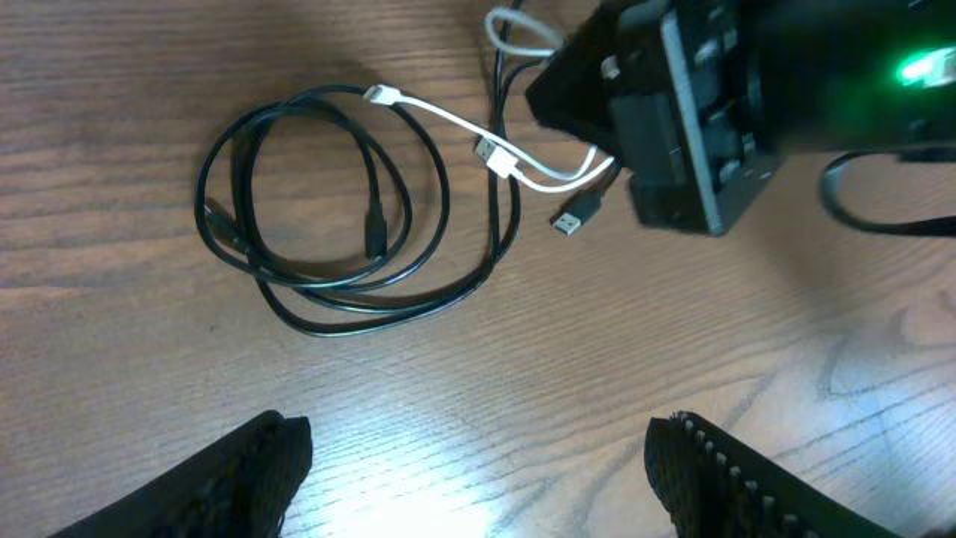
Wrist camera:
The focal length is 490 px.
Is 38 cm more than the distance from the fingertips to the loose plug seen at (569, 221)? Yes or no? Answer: Yes
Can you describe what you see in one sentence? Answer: Black and white cables with USB plugs lie on a wood-grain surface, with a black robotic gripper carrying a green light at the upper right and two dark fingers at the bottom edge.
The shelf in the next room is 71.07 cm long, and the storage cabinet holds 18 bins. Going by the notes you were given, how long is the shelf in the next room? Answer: The shelf in the next room is 71.07 cm long.
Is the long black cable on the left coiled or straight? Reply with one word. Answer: Coiled
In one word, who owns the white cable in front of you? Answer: Unknown
